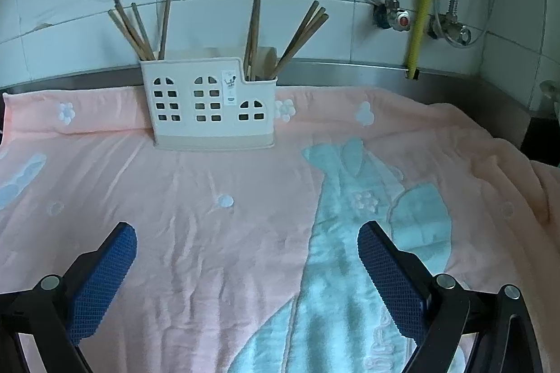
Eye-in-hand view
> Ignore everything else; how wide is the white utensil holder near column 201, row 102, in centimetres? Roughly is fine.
19
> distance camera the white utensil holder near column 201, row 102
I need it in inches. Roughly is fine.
15
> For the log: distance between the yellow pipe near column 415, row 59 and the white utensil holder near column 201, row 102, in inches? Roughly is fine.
15
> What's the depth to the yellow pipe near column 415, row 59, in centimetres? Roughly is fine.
42
